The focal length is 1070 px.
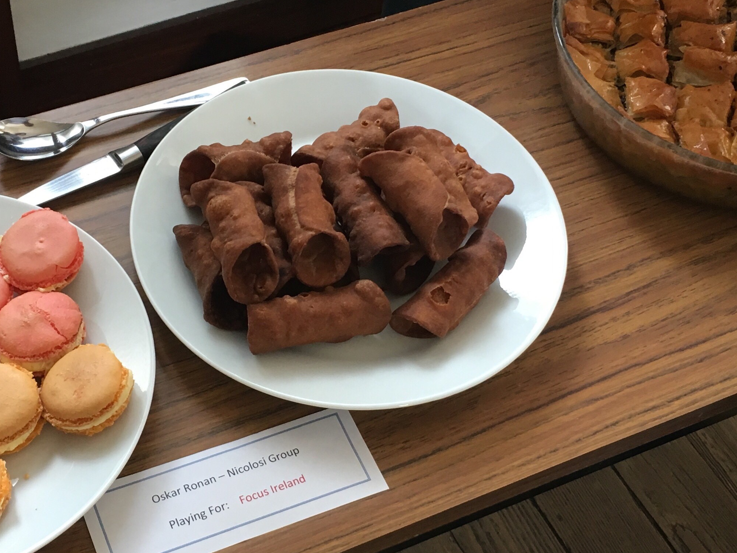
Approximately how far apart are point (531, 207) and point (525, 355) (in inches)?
4.9

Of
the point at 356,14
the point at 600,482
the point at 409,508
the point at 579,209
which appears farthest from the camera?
the point at 356,14

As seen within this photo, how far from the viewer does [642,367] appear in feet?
2.81

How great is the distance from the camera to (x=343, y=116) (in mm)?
950

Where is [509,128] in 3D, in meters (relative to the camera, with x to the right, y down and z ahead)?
(0.13, -0.14, 1.00)

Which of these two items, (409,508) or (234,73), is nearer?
(409,508)

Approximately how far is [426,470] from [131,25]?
45.4 inches

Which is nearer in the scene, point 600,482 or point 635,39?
point 635,39

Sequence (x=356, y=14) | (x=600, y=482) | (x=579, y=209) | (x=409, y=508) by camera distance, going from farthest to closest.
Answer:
(x=356, y=14), (x=600, y=482), (x=579, y=209), (x=409, y=508)

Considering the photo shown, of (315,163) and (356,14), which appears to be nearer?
(315,163)

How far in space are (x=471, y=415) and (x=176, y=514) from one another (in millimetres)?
235

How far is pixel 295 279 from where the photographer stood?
782mm

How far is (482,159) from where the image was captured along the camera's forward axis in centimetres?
93

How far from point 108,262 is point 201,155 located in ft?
0.37

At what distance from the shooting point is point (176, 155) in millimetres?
871

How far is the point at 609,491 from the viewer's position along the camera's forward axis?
5.02ft

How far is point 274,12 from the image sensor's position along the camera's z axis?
5.93ft

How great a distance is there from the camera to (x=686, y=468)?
5.14 ft

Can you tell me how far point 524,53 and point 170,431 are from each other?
0.53 meters

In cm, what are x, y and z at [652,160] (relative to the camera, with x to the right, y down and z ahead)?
(24, -10, 94)

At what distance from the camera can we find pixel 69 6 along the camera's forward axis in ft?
5.30

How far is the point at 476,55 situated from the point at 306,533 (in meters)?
0.52

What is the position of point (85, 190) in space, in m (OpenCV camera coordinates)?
(-0.24, -0.07, 0.90)
